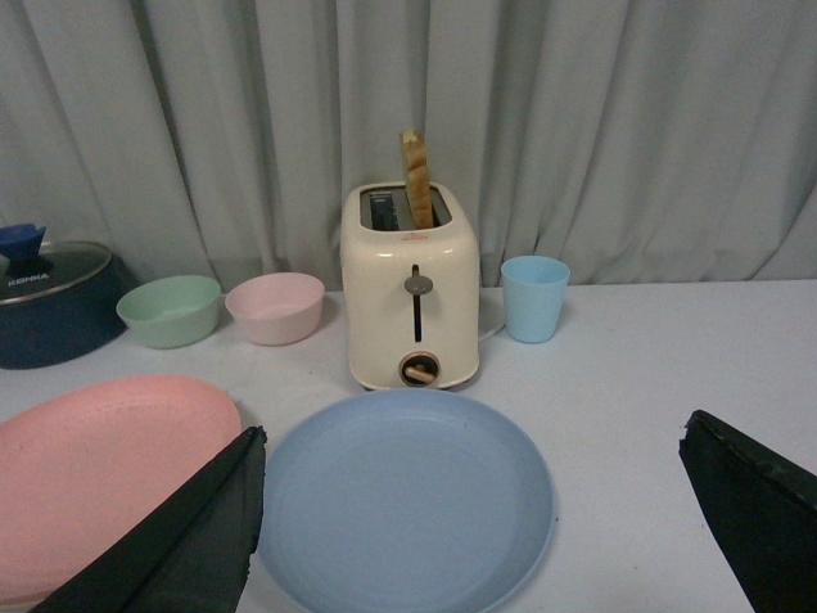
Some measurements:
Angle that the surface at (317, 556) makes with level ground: 7 degrees
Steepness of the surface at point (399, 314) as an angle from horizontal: 85 degrees
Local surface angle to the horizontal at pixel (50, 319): 87 degrees
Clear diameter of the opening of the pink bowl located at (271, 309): 10.7 cm
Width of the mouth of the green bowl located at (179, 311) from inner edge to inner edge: 10.5 cm
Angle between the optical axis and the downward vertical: 60 degrees
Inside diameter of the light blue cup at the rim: 7.0 cm
